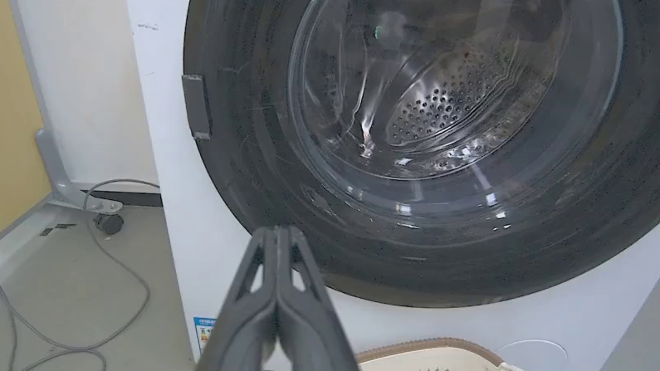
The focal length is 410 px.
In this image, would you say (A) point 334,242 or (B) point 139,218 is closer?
(A) point 334,242

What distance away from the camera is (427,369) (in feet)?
1.790

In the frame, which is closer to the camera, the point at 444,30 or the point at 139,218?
the point at 444,30

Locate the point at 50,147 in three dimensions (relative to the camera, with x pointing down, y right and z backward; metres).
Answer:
(-0.102, -0.723, -0.982)

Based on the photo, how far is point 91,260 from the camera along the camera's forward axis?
2.978 ft

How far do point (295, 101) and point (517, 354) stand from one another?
1.553ft

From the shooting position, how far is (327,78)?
0.447 metres

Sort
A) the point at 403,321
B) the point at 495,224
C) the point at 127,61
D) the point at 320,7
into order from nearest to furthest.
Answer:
the point at 320,7 < the point at 495,224 < the point at 403,321 < the point at 127,61

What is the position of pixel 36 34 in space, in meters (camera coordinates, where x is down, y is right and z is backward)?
(-0.360, -0.690, -0.899)

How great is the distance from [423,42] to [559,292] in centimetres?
35.5

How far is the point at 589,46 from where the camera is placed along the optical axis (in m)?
0.408

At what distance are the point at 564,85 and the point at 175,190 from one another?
1.427ft

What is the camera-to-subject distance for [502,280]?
0.466 m

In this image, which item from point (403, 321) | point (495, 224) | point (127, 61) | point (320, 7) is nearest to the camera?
point (320, 7)

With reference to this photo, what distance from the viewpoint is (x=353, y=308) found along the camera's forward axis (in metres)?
0.545

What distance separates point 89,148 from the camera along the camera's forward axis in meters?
1.037

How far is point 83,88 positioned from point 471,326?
0.997m

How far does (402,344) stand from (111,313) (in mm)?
580

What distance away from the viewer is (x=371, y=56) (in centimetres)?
44.3

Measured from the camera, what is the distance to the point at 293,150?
448 millimetres

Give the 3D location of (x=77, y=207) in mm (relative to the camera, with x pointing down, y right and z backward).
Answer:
(60, -698, -1052)

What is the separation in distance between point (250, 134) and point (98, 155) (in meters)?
0.838
